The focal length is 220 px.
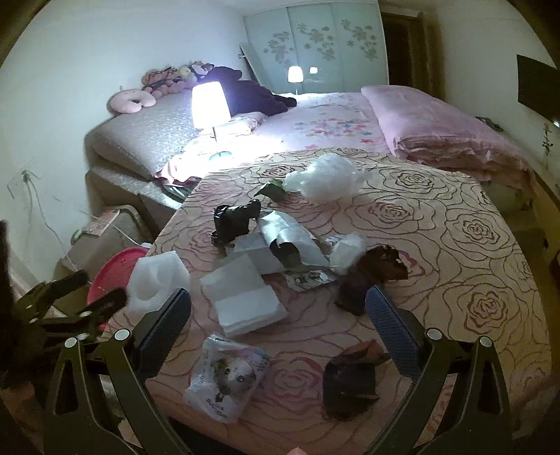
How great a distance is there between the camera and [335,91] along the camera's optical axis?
9.372 feet

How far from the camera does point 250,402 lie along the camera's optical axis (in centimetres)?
14.1

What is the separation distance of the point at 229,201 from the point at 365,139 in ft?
2.437

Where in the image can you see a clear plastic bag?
(326, 177)

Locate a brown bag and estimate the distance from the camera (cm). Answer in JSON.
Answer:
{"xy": [371, 277], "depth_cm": 18.1}

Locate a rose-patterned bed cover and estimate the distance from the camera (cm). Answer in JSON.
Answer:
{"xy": [455, 245], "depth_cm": 21.5}

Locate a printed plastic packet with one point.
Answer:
(228, 375)

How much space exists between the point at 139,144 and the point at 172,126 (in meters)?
0.269

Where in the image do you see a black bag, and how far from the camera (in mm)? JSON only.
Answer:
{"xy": [235, 219], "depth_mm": 253}

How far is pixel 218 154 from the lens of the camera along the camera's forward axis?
3.165 feet

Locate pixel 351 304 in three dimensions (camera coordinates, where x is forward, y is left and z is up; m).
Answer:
(0.183, -0.067, -0.068)

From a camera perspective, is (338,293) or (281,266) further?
(281,266)

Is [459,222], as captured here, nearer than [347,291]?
No

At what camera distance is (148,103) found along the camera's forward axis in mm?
1016

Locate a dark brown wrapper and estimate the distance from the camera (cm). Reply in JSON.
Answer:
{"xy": [350, 389], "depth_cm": 11.7}

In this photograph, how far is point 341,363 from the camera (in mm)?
133

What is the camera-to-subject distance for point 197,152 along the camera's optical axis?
1040 millimetres

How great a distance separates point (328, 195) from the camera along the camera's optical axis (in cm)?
28.9

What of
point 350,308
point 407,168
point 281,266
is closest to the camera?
point 350,308

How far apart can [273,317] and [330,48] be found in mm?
3752

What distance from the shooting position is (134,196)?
34.83 inches

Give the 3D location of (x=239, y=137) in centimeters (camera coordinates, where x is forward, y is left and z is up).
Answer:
(110.1, 21.1, 51.6)

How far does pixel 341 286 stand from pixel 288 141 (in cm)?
87.2
